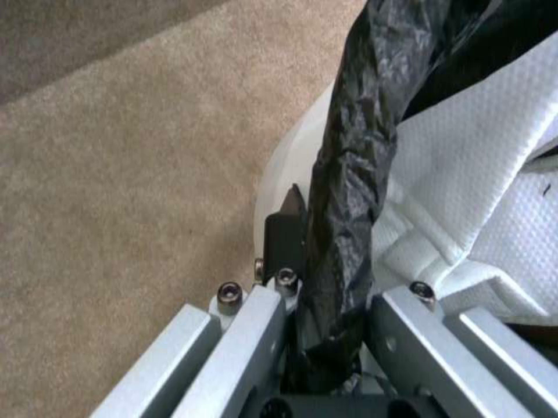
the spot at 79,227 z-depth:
36 centimetres
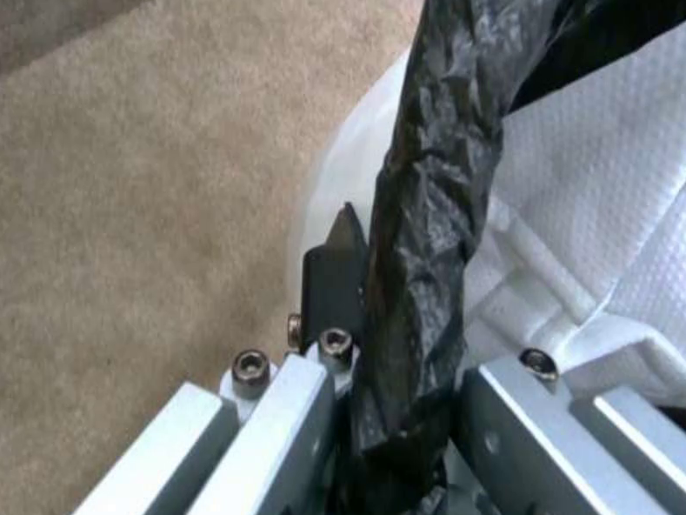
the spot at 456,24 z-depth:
8 centimetres
